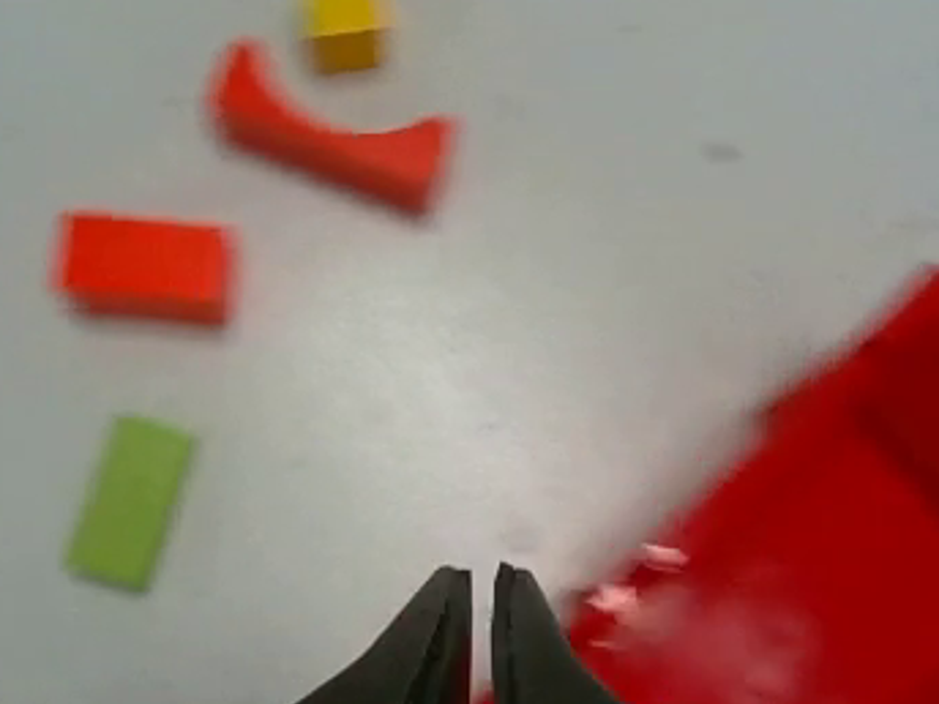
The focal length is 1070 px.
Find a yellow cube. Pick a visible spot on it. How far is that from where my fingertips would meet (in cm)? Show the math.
Where the fingertips would meet: at (482, 596), depth ≈ 14.9 cm
Yellow cube: at (342, 12), depth ≈ 35.3 cm
Forward = object depth − fingertip depth = 35.3 − 14.9 = 20.4 cm
Right of the fingertips ≈ -5.5 cm
Down from the fingertips ≈ -17.1 cm
Distance = √(forward² + right² + down²) = √(20.4² + (-5.5)² + (-17.1)²) = 27.2 cm
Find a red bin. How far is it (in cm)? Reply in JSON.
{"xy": [934, 558], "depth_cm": 36.9}
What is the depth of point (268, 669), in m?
0.339
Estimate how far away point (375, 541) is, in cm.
34.9
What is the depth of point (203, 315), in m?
0.343
